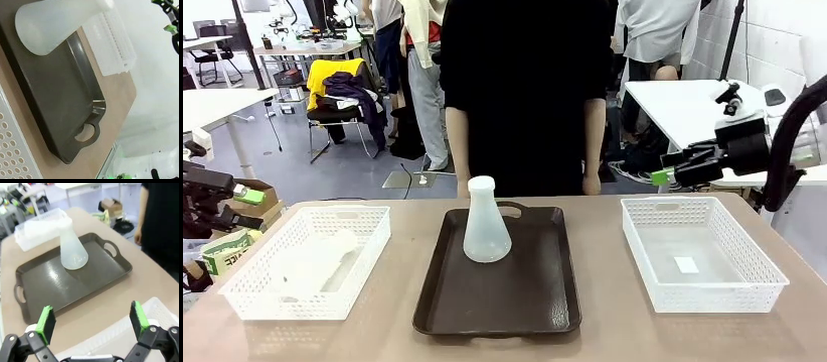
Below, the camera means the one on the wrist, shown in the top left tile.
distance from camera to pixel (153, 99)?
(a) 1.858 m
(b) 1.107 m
a
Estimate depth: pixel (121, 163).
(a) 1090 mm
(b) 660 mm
a
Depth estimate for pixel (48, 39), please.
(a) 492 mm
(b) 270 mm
a
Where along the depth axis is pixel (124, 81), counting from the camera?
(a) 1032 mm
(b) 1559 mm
a
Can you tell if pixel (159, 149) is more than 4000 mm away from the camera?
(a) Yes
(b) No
b
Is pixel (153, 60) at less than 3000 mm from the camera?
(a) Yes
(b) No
a
